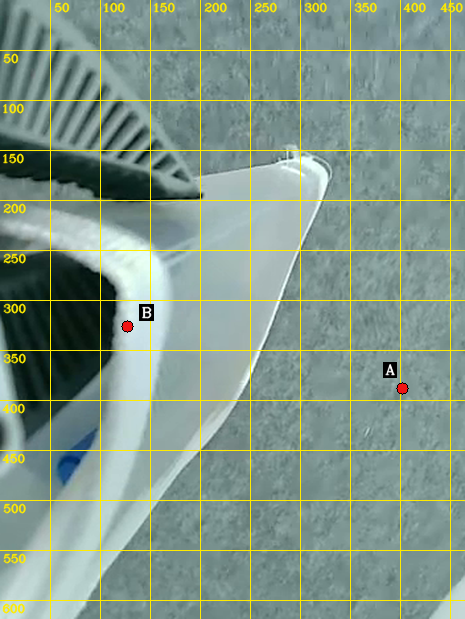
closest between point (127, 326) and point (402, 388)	Point (127, 326)
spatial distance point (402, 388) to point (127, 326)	0.285 m
